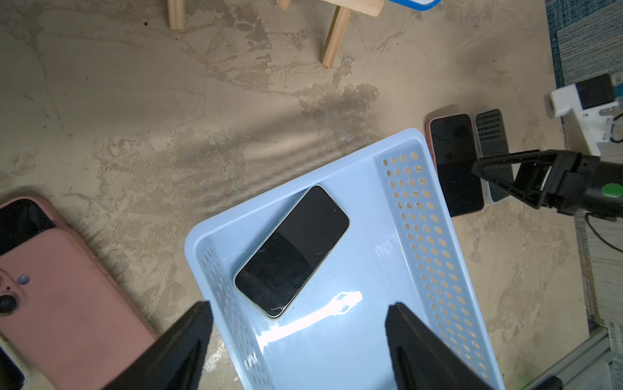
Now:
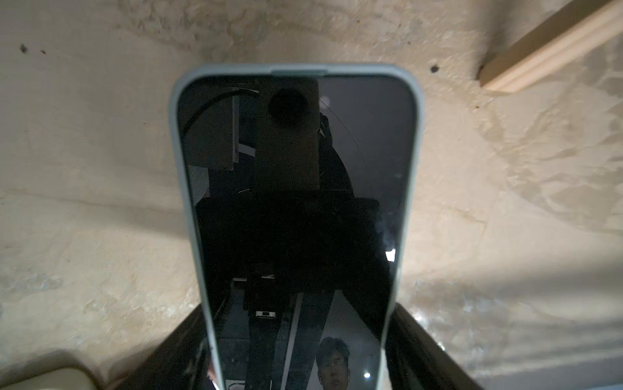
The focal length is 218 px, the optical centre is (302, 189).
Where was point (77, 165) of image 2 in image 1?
out of view
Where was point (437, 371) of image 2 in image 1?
on the gripper
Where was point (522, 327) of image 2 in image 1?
[250, 149]
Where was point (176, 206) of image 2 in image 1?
out of view
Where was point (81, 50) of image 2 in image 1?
out of view
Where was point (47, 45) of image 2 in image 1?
out of view
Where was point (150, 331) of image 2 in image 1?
out of view
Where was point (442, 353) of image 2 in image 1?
on the gripper
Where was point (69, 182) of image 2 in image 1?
out of view
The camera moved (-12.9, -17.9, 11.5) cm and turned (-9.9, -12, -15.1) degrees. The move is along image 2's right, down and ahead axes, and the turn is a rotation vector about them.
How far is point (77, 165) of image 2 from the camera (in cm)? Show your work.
Match in image 1: out of view, so can't triangulate
Estimated depth ≈ 10.0 cm
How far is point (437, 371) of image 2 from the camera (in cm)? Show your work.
Match in image 1: it moves with the camera, so can't triangulate
Estimated depth ≈ 6.0 cm
